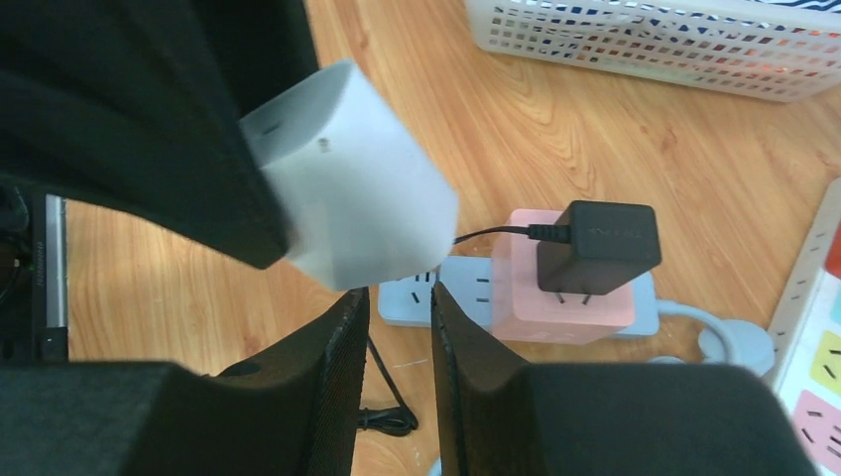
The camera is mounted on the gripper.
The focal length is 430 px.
The physical width of the black adapter at pixel (611, 252) comes out to 5.2 cm.
The segment joining the white basket at pixel (749, 49) and the pink socket block at pixel (539, 316) has a length of 25.7 cm.
Of the pair the white basket at pixel (749, 49) and the black adapter at pixel (611, 252), the one farther out is the white basket.
